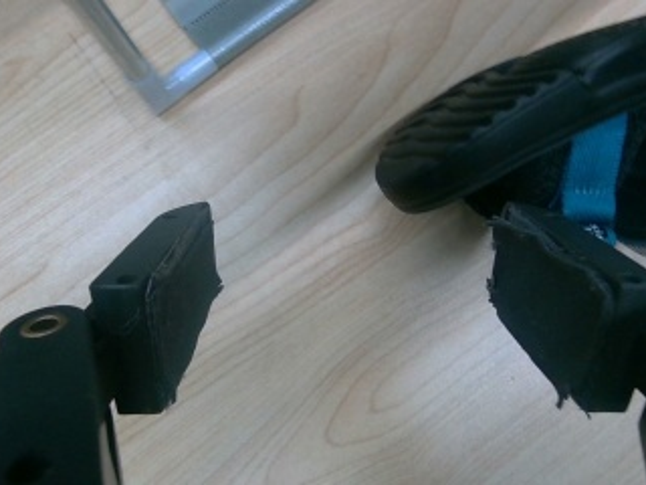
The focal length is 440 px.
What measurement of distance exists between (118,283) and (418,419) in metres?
0.14

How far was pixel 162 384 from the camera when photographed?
7.7 cm

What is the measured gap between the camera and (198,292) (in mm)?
96

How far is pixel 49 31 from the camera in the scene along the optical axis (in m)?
0.21

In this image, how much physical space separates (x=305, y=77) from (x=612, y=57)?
124mm

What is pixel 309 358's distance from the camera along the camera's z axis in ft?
0.58

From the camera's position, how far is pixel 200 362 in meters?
0.18

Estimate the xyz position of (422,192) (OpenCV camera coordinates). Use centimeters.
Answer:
(3.0, -1.5, 13.1)

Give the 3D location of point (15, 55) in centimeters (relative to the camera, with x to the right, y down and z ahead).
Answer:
(-14.8, -9.0, 20.9)

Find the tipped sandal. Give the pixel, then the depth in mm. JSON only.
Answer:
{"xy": [552, 104], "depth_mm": 113}

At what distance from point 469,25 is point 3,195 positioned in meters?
0.23

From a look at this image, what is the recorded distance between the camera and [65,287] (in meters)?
0.19

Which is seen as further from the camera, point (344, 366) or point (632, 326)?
point (344, 366)

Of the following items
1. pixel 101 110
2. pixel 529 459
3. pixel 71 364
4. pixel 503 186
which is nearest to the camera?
pixel 71 364

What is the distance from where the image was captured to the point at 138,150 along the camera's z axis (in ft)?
0.65

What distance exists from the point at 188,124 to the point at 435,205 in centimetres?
12.3

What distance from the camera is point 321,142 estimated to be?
194 millimetres

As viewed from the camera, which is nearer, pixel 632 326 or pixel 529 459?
pixel 632 326
